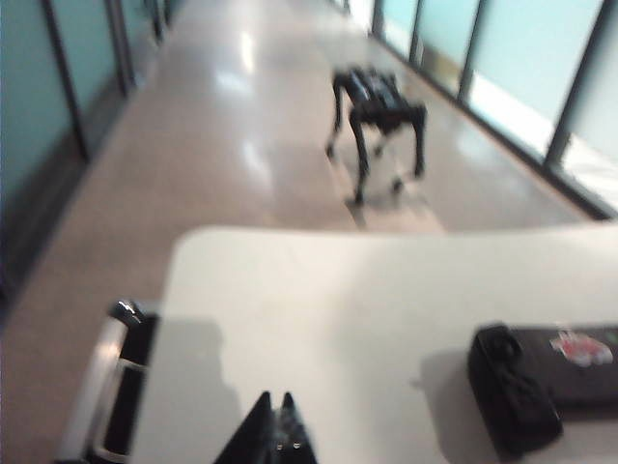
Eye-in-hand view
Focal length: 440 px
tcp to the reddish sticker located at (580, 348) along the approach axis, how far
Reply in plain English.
233 mm or so.
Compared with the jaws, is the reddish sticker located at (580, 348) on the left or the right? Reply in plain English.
Right!
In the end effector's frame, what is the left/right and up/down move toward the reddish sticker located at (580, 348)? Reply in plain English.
It's 244 mm to the right and 203 mm down in the gripper's frame.
